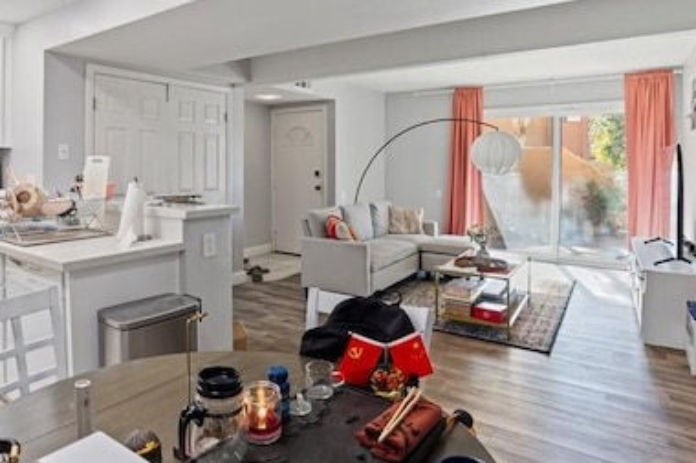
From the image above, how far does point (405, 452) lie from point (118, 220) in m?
2.46

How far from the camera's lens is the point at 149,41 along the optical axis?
3033mm

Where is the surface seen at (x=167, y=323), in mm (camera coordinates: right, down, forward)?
(-886, 435, 2261)

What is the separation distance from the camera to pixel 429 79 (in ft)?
20.7

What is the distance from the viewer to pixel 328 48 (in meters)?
4.29

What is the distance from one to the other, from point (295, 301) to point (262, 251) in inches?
92.5

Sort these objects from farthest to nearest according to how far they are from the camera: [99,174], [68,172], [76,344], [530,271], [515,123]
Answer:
[515,123], [530,271], [68,172], [99,174], [76,344]

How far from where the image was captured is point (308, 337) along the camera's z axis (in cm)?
146

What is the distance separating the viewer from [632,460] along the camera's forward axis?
2.52 metres

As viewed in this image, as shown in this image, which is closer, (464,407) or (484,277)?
(464,407)

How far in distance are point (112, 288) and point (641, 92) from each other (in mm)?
6097

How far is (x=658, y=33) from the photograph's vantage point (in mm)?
3242

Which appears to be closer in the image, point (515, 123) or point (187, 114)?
point (187, 114)

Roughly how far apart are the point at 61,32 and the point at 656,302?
4.78 metres

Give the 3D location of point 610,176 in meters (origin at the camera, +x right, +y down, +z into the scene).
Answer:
(3.23, -0.75, 6.48)

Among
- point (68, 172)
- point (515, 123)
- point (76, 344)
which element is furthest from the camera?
point (515, 123)

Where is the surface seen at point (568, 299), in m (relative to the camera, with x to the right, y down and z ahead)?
(2.09, 0.61, 5.13)

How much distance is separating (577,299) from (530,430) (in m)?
2.80

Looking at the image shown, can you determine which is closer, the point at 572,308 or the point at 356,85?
the point at 572,308

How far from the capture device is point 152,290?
241cm

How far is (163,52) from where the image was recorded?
3.36 metres

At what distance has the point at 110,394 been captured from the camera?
1.22 meters

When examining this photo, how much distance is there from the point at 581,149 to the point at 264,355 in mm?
6201
